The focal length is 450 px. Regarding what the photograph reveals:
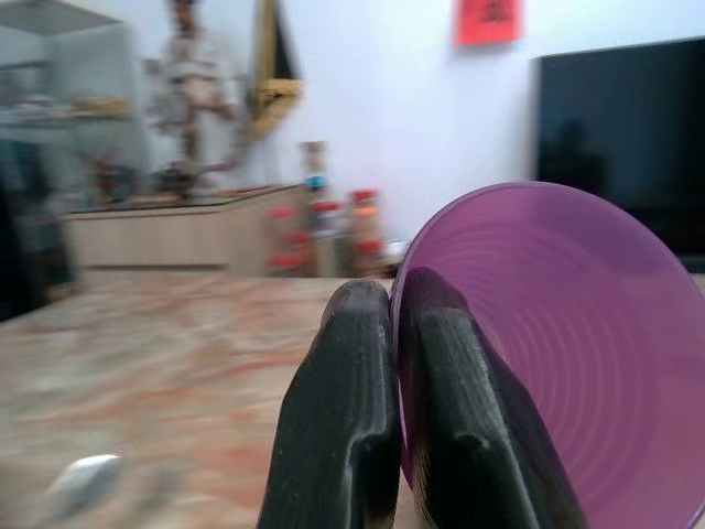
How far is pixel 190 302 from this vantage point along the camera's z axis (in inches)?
34.35

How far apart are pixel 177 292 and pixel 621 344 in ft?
3.059

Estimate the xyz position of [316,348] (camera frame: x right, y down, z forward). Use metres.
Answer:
(-0.006, 0.013, 0.069)

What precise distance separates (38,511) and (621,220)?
0.444m

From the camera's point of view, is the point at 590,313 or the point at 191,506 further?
the point at 191,506

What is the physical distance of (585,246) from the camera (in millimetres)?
127

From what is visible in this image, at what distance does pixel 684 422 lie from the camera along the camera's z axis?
0.106 metres

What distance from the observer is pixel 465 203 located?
0.115 m

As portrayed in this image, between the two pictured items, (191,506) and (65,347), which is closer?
(191,506)

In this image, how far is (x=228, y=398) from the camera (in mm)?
508

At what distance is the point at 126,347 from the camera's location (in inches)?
28.65

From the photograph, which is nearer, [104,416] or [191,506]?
[191,506]

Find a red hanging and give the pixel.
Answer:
(487, 20)

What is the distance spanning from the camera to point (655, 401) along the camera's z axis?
11.3cm

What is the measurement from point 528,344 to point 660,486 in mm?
51

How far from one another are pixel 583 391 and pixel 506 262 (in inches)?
1.70

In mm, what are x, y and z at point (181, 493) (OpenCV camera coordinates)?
(-143, 186, 363)

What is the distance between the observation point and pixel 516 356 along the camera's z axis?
14.4 cm
